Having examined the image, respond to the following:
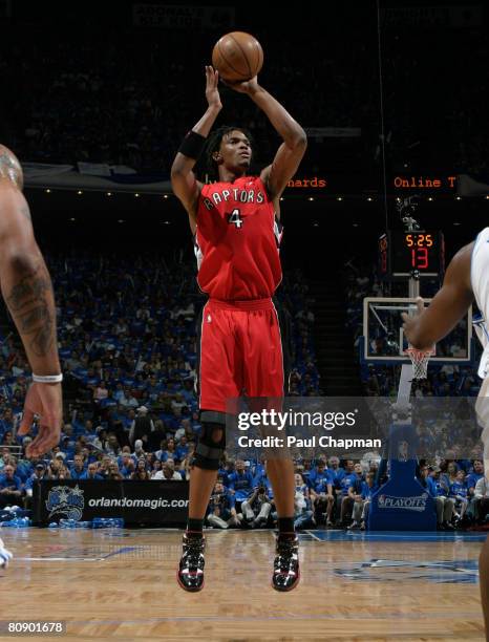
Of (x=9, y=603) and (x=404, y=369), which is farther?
(x=404, y=369)

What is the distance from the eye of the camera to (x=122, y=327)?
24.7 m

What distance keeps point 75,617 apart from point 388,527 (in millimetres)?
11038

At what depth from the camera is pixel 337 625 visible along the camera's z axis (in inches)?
191

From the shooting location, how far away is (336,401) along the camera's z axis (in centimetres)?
2369

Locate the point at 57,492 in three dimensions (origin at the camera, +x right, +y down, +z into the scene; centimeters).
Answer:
(-339, 310, 1592)

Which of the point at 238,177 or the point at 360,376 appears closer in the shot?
the point at 238,177

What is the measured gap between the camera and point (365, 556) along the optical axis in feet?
33.1

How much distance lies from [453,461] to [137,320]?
10556mm

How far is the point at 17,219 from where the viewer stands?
8.17 ft

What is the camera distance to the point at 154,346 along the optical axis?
24047 mm

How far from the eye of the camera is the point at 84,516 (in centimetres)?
1584

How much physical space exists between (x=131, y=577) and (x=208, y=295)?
3.01m

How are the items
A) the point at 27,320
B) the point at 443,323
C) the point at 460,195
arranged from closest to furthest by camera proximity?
the point at 27,320 < the point at 443,323 < the point at 460,195

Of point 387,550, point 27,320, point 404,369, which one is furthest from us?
point 404,369

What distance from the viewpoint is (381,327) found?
1627 centimetres

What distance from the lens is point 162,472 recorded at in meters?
16.5

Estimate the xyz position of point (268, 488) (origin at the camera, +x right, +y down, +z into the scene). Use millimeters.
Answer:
(435, 3082, 16203)

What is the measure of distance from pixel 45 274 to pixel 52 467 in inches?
576

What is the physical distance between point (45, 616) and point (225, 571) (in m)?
3.23

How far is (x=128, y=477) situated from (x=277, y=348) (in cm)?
1161

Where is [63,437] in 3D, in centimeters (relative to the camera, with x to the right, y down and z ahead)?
(-398, 257, 1936)

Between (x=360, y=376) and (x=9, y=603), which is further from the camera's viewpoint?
(x=360, y=376)
